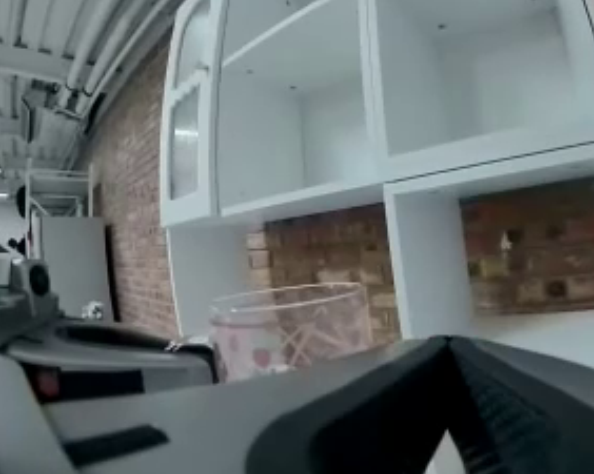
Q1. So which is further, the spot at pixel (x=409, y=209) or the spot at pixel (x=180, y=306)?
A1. The spot at pixel (x=180, y=306).

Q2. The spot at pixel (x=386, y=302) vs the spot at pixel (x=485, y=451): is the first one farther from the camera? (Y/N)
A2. Y.

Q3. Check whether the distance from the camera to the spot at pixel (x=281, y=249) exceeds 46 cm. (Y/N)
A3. Y.

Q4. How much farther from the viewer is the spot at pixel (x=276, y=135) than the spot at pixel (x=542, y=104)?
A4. 40.7 cm.

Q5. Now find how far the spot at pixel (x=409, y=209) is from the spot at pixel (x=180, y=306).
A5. 74.2 cm.

